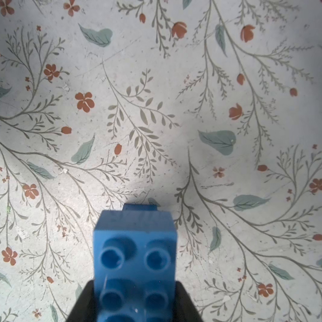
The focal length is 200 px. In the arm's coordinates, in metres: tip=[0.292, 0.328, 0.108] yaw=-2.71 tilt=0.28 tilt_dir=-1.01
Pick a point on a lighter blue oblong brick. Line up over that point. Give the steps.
Lighter blue oblong brick: at (133, 250)
Spot straight below the gripper: (137, 292)
Error right in the picture ≈ 0.000 m
Error up in the picture ≈ 0.032 m
Picture right, in the arm's axes = (cos(yaw), sin(yaw)) = (cos(-2.71), sin(-2.71)) = (-0.908, -0.418)
Picture up, in the arm's axes = (-sin(yaw), cos(yaw)) = (0.418, -0.908)
Move = error right × picture right + error up × picture up = 0.000 × (-0.908, -0.418) + 0.032 × (0.418, -0.908) = (0.013, -0.029) m
New position = tip + move = (0.292, 0.328) + (0.013, -0.029) = (0.305, 0.299) m
Distance to move = √(0.013² + (-0.029)²) = 0.032 m
Already lined up (within 0.02 m)? 0.032 ≥ 0.02, so no
